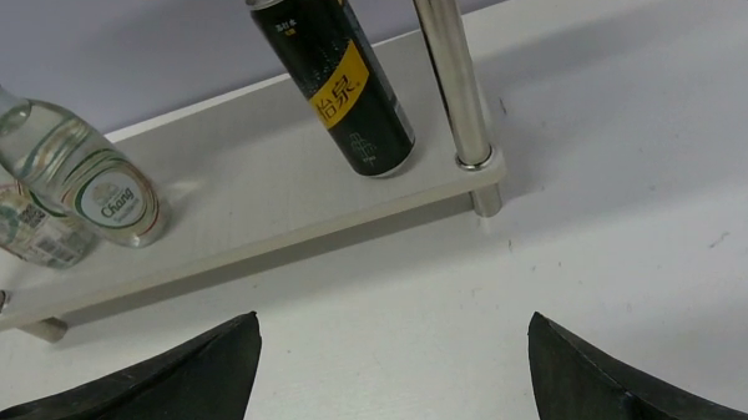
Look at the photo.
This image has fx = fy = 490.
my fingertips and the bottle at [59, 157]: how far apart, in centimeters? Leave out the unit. 32.8
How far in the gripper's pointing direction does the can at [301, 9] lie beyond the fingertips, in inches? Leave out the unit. 8.3
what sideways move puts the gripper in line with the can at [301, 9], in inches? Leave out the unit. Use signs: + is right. -2.3
